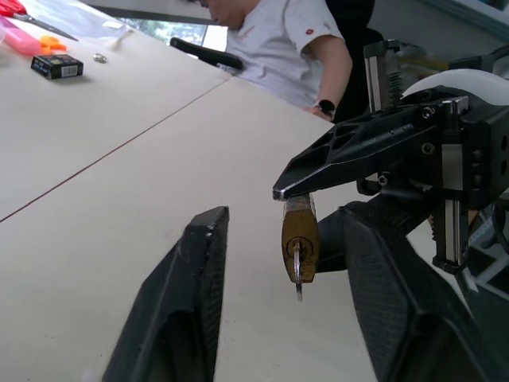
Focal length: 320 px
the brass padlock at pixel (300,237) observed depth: 10.5 centimeters
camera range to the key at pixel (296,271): 10.7 centimeters
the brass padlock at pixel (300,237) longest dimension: 3.1 centimeters
